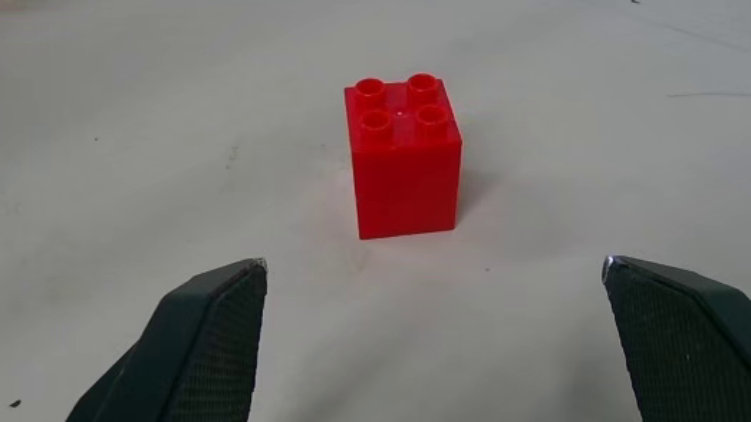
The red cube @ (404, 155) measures 1.2 inches across.
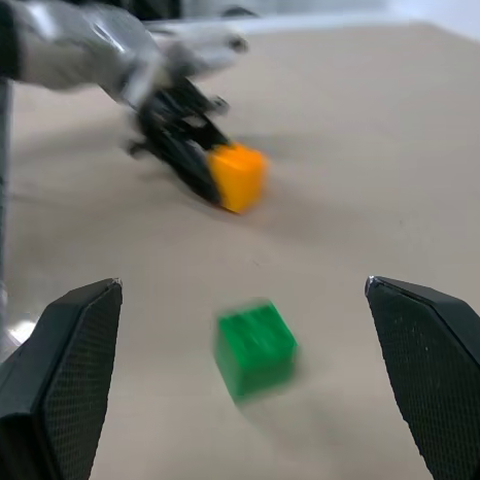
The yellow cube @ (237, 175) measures 1.6 inches across.
